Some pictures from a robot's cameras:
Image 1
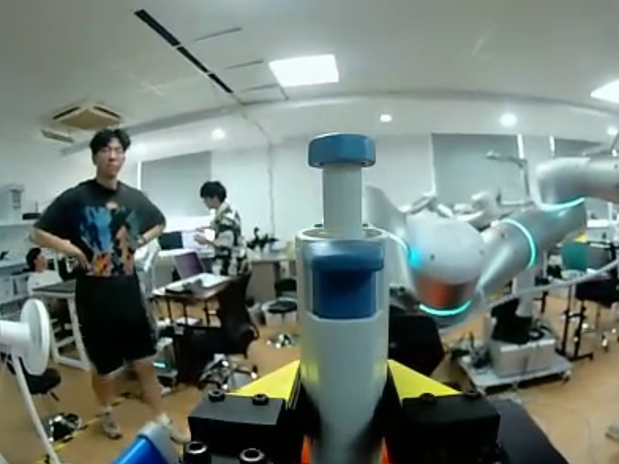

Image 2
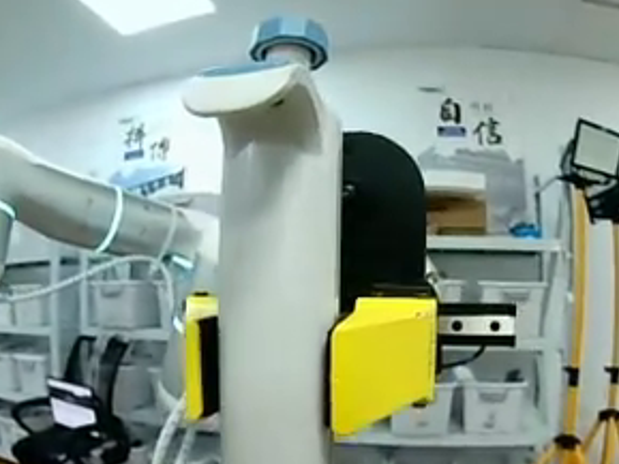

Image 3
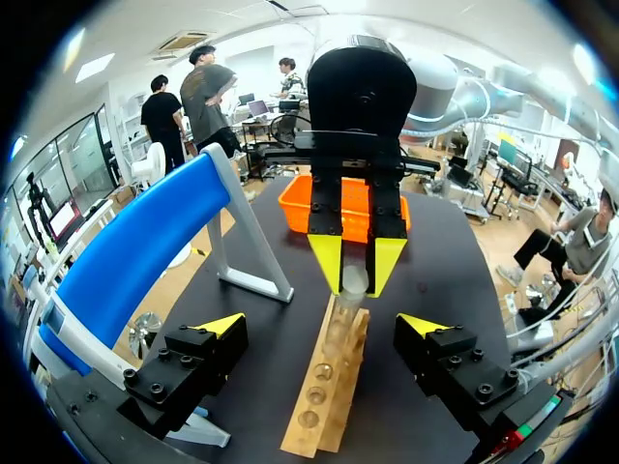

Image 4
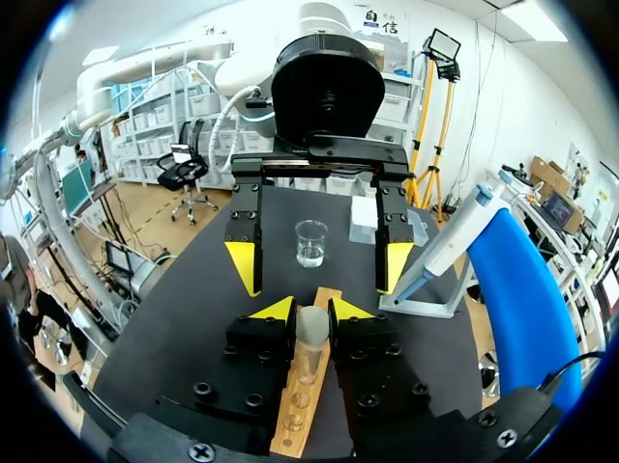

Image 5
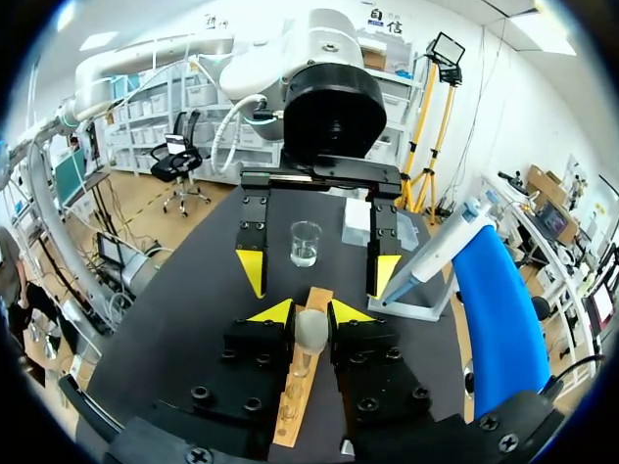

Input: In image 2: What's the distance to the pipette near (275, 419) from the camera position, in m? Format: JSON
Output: {"answer_m": 0.08}
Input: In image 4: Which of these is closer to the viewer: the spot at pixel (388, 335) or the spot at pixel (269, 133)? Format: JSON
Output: {"answer": "spot at pixel (388, 335)"}
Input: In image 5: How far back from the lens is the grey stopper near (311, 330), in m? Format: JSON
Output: {"answer_m": 0.08}
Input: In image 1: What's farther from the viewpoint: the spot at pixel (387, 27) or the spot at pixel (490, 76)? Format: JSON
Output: {"answer": "spot at pixel (490, 76)"}
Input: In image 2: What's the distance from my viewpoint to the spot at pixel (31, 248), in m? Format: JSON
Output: {"answer_m": 2.30}
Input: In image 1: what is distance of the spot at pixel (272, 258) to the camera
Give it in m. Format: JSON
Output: {"answer_m": 4.27}
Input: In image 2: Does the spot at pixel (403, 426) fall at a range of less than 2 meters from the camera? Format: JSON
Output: {"answer": true}
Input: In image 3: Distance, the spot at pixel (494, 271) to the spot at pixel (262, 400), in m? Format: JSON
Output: {"answer_m": 1.93}
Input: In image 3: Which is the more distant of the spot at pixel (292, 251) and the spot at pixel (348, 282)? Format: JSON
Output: {"answer": "spot at pixel (292, 251)"}
